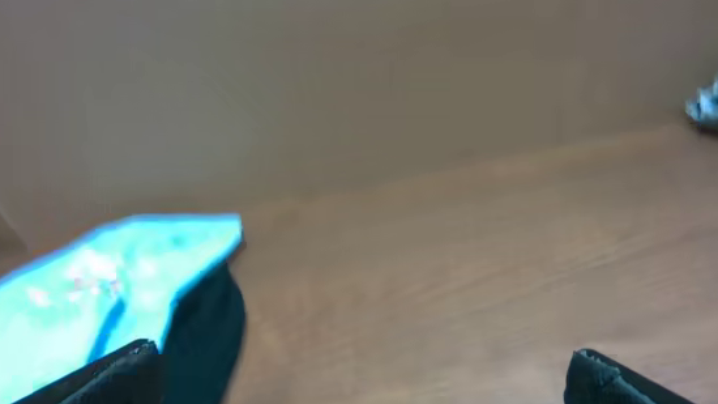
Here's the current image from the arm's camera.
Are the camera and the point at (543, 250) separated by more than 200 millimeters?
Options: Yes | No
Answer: Yes
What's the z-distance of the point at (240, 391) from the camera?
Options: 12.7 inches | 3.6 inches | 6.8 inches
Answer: 12.7 inches
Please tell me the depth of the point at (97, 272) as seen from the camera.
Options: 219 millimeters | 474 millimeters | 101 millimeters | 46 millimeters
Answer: 474 millimeters
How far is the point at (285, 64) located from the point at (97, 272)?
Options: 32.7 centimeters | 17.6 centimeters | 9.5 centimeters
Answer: 32.7 centimeters
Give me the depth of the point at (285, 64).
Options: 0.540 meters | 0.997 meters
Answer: 0.540 meters
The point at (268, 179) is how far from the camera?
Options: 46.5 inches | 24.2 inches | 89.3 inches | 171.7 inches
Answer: 24.2 inches
